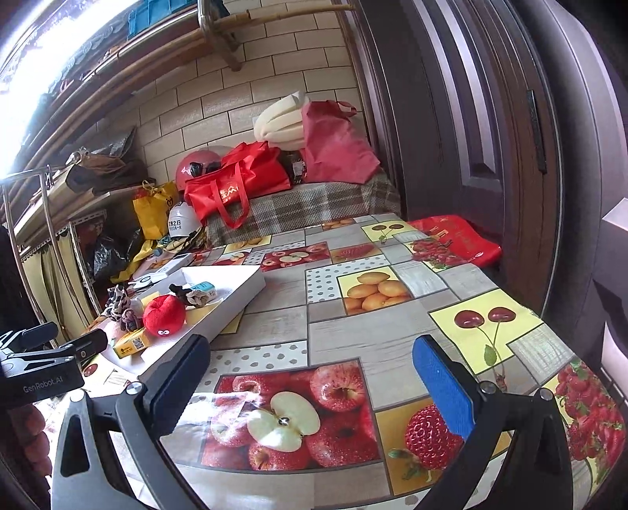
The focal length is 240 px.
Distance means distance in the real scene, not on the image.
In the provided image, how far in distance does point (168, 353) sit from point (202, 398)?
2.62 inches

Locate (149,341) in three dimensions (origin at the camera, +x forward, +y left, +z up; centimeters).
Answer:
(27.8, 23.2, -10.8)

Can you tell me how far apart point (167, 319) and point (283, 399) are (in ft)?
0.628

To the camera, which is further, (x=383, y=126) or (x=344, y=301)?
(x=383, y=126)

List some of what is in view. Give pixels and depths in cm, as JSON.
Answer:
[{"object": "box", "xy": [232, 310], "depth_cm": 35.7}, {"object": "plush apple", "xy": [163, 316], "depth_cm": 27.9}, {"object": "red bag", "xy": [459, 239], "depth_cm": 65.6}]

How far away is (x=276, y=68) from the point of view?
2.997 feet

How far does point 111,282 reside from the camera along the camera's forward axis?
995mm

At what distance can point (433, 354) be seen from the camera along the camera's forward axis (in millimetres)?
87

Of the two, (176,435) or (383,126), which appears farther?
(383,126)

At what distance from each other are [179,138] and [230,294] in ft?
3.749

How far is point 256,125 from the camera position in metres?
0.833

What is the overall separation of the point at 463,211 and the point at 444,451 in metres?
0.792

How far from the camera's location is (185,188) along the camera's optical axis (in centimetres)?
84.3

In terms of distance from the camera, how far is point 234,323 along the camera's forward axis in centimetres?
35.4

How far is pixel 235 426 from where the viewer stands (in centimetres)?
18.3

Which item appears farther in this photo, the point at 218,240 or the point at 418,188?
the point at 218,240

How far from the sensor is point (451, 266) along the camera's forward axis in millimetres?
355

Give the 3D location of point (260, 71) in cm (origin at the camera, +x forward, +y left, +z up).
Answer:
(91.5, 26.0, 98.2)
